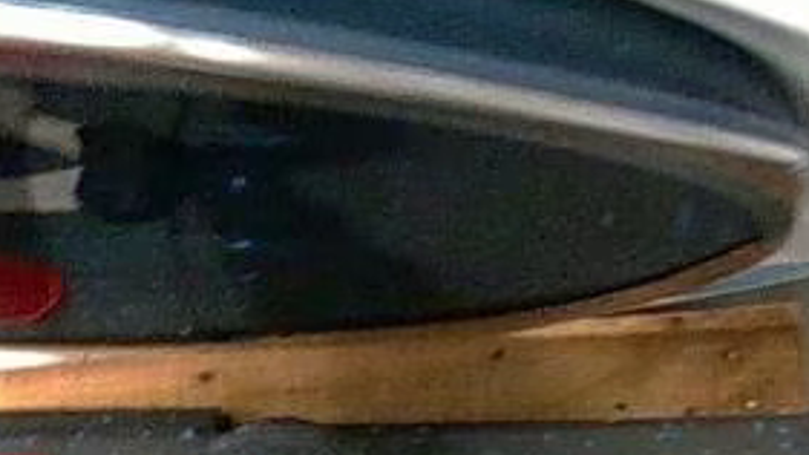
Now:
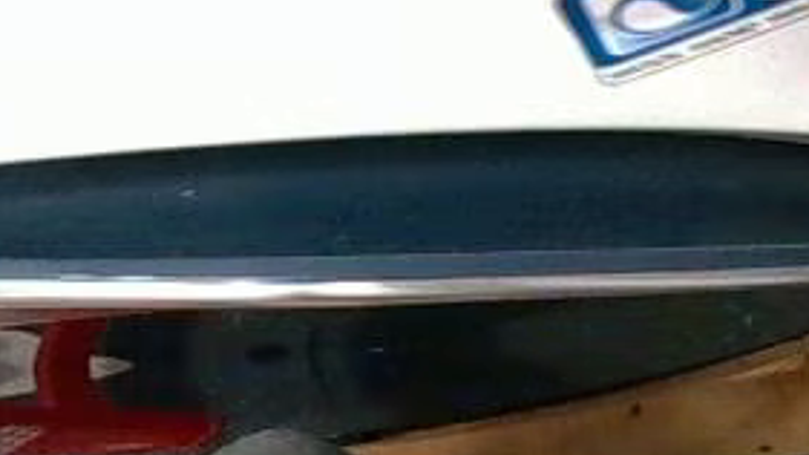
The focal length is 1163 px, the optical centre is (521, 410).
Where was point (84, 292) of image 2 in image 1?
out of view
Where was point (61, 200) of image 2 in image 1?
out of view
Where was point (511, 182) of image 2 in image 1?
out of view
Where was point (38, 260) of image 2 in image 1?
out of view
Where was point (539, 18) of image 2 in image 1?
out of view
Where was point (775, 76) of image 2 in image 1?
out of view
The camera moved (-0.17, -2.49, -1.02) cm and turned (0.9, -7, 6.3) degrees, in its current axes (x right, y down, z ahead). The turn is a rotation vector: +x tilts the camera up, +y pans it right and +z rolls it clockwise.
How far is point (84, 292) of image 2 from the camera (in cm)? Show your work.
Same point in image 1: out of view, so can't triangulate
Depth by eye ≈ 17.6 cm
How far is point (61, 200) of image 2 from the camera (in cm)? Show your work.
Same point in image 1: out of view, so can't triangulate
Depth by eye ≈ 17.7 cm
